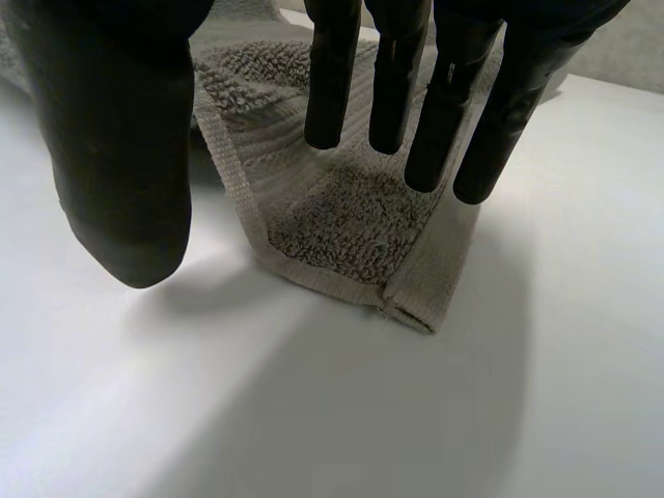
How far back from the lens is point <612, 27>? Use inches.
I'd say 20.2in.
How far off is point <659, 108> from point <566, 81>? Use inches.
The distance is about 4.1in.
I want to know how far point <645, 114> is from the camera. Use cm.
That's 44.5cm.
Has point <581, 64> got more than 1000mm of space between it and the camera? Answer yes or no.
no
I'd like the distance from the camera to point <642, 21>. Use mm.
Roughly 496mm from the viewpoint.
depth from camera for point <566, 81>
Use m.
0.505m from the camera.
